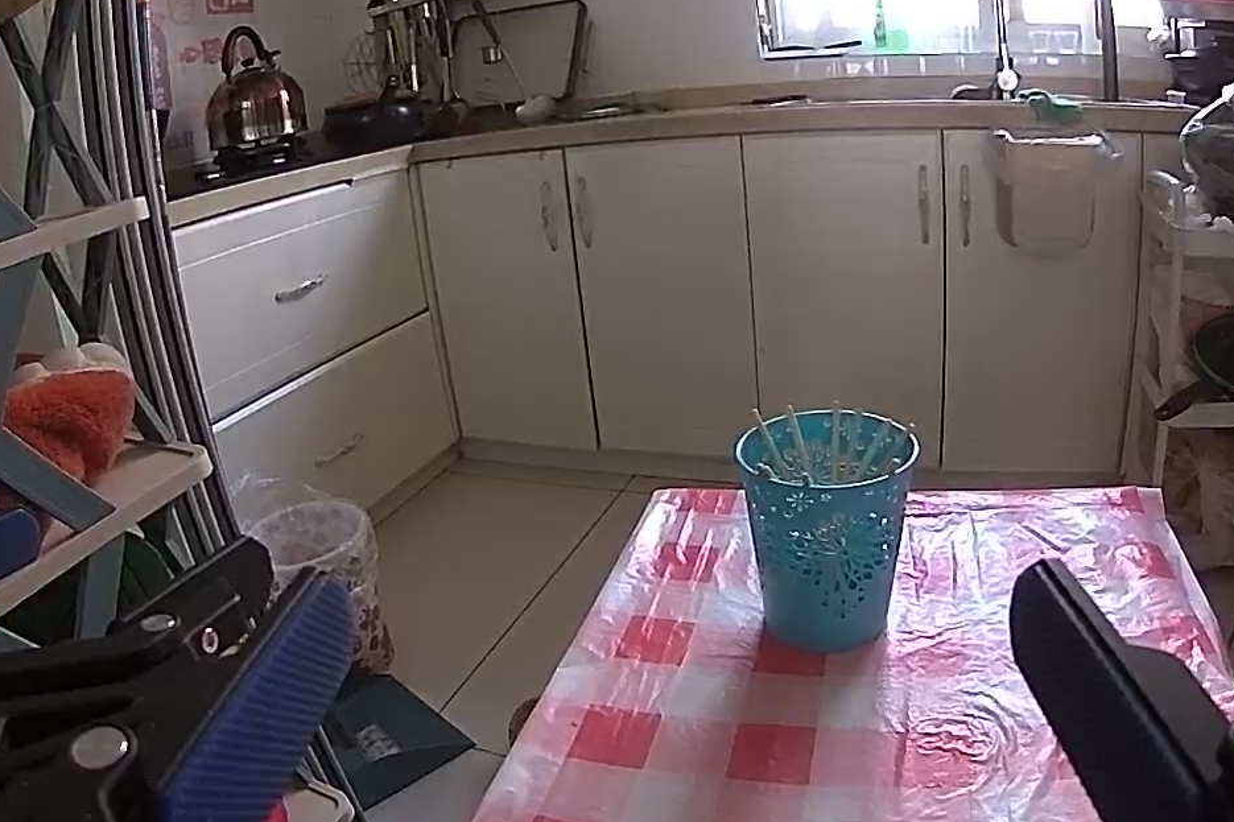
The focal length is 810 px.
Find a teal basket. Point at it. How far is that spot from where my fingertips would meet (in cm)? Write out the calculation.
Where the fingertips would meet: pixel (689, 570), depth ≈ 12.9 cm
Teal basket: pixel (825, 538), depth ≈ 56.0 cm
Ahead = object depth - fingertip depth = 56.0 - 12.9 = 43.1 cm
Right of the fingertips ≈ 10.0 cm
Down from the fingertips ≈ 10.0 cm
Total distance = sqrt(ahead^2 + right^2 + down^2) = sqrt(43.1^2 + 10.0^2 + 10.0^2) = 45.4 cm
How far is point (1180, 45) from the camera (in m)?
1.585
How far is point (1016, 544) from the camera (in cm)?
70.5
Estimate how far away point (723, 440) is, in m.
1.728
